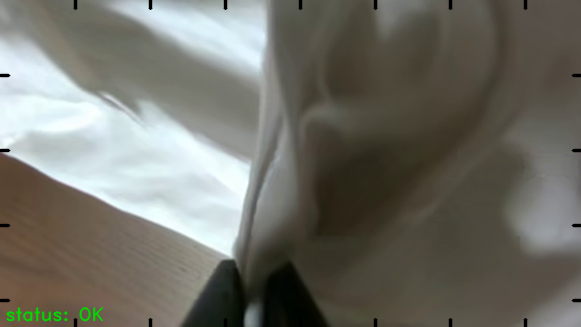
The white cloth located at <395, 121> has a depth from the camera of 190 mm.
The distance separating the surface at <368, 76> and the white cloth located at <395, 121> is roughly 23 mm.
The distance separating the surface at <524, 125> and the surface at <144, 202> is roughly 187 mm.
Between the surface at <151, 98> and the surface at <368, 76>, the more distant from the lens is the surface at <151, 98>.
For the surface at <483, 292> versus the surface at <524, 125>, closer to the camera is the surface at <524, 125>.
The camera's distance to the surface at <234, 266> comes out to 87 mm.
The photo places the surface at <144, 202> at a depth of 238 mm.
